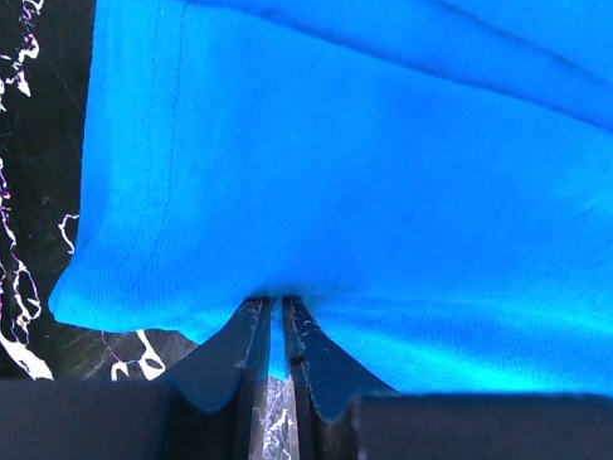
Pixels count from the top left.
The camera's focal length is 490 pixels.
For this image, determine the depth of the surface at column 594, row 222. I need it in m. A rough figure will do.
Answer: The depth is 0.12 metres.
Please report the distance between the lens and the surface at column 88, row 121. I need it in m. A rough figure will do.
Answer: Close to 0.14 metres.
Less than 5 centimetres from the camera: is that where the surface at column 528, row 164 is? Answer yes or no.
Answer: No
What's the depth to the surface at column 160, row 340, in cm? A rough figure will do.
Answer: Approximately 17 centimetres.
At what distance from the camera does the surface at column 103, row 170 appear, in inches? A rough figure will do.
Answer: Roughly 6 inches from the viewpoint.
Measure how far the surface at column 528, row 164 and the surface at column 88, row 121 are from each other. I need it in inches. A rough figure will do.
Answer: Roughly 5 inches.
